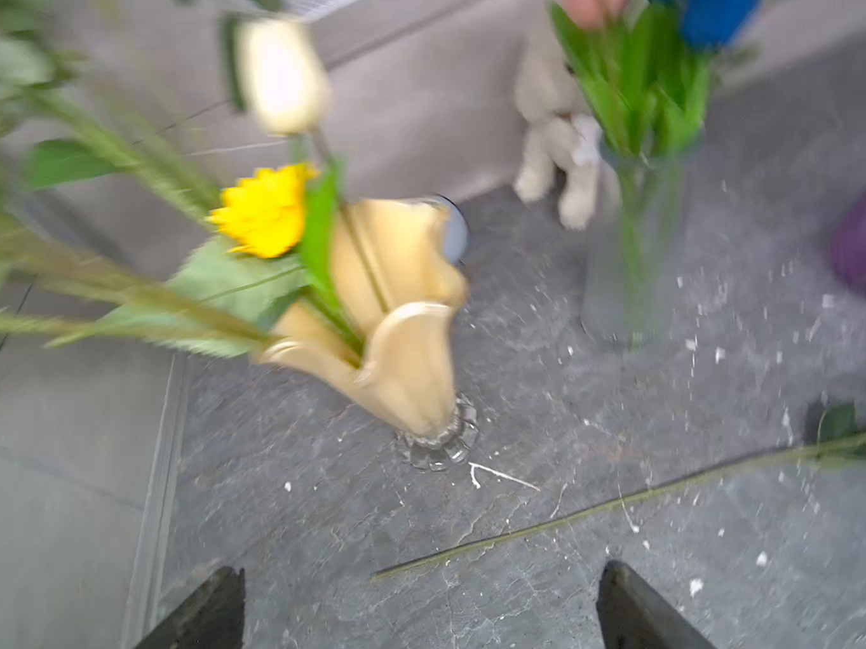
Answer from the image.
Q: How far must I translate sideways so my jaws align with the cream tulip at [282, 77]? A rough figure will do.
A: Left by 6 centimeters
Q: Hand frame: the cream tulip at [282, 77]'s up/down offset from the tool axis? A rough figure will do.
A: Up by 10 centimeters
